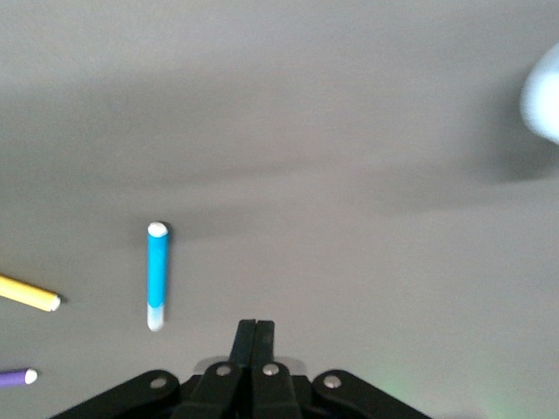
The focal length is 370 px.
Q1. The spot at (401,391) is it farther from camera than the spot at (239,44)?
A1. Yes.

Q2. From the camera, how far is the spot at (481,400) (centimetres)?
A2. 48.3 cm.

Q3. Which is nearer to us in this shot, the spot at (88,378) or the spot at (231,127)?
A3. The spot at (231,127).

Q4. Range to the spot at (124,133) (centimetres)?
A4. 28.6 cm.

